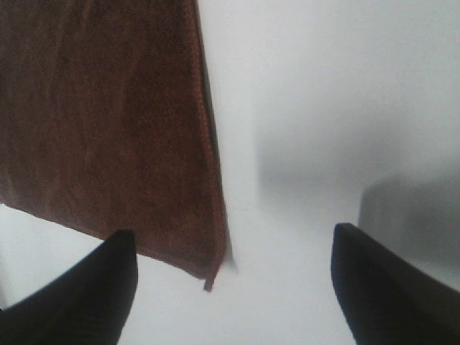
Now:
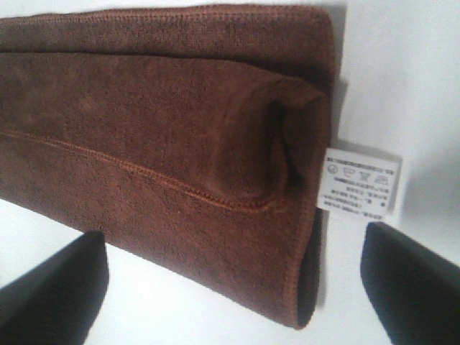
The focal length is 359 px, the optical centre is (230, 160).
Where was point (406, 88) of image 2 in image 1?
out of view
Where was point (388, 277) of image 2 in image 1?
on the gripper
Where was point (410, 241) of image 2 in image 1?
on the gripper
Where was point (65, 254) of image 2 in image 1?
on the gripper
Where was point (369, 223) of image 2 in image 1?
on the gripper
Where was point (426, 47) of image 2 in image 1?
out of view
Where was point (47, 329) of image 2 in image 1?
on the gripper
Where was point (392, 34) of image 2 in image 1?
out of view
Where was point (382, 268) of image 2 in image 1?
on the gripper
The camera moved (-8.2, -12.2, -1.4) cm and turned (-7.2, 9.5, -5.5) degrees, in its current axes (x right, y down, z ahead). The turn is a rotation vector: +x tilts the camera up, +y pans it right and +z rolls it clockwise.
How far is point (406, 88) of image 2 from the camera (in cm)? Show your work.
Same point in image 1: out of view, so can't triangulate
Depth ≈ 12.9 cm
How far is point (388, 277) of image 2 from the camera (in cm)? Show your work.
Same point in image 1: it moves with the camera, so can't triangulate
Depth ≈ 10.3 cm
